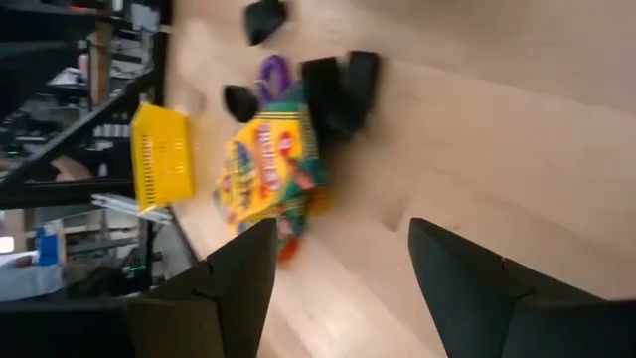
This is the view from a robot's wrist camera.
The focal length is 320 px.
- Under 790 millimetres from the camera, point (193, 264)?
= Yes.
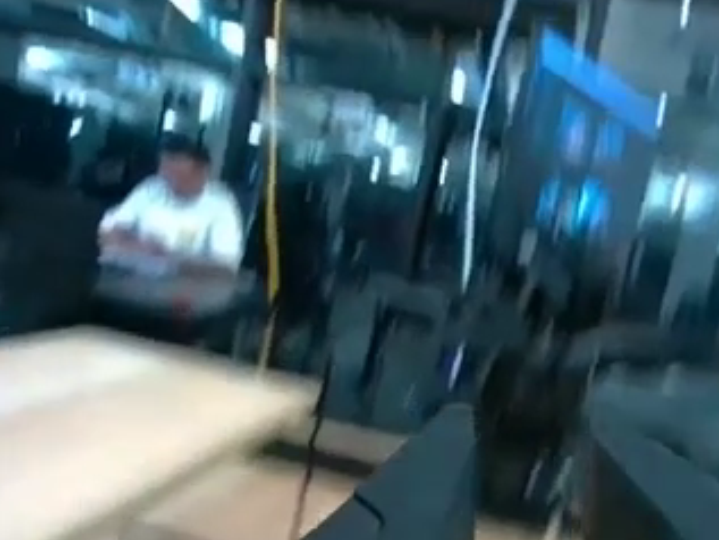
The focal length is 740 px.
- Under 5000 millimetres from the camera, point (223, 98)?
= Yes.
